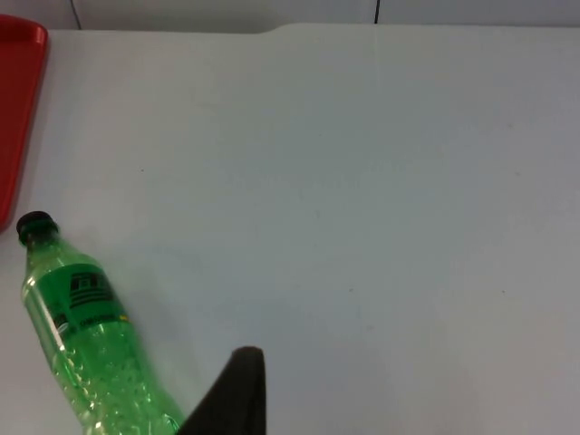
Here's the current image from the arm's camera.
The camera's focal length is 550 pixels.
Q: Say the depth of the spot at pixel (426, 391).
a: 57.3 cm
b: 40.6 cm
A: b
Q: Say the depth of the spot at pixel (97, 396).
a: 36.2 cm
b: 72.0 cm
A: a
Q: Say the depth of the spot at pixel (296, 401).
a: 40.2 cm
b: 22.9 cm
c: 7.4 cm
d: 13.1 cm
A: a
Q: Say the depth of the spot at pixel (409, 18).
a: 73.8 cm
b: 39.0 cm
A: a
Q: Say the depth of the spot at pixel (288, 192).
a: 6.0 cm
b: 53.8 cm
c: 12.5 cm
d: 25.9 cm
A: b
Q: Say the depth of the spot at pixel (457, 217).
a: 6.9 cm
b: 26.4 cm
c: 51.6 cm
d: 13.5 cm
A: c
